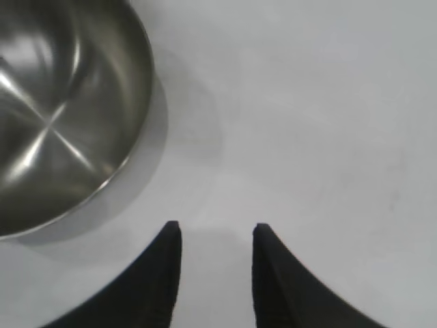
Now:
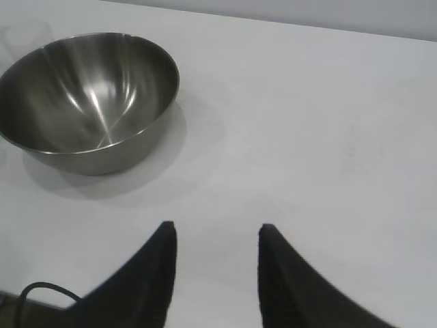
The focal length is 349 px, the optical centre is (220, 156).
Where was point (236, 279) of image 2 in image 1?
out of view
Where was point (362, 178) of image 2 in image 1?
[381, 266]
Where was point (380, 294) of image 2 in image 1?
out of view
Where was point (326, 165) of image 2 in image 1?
[338, 238]
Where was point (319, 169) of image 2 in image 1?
[327, 246]
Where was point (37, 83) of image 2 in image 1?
out of view
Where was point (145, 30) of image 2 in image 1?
out of view
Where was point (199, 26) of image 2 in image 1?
out of view
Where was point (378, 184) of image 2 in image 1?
[400, 277]
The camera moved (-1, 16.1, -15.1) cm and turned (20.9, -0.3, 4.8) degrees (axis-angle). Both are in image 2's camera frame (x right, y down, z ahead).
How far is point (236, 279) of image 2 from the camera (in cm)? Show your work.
Same point in image 1: out of view, so can't triangulate
Depth by eye ≈ 32.8 cm
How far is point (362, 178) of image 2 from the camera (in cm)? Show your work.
Same point in image 1: (381, 266)
Lens distortion: small
Corrected for the turn = (381, 266) rotated by (-20.9, 0.3, -4.8) degrees = (433, 414)
Disparity in y = 414 − 178 = 236 px
Pixels from centre = 414 − 156 = 258 px
Depth = (focal length × move down − pixels from centre × move ahead) / disparity = (349 × 16.1 − 258 × (-15.1)) / 236 = (5618.9 − (-3895.8)) / 236 = 9514.7 / 236 = 40.3 cm
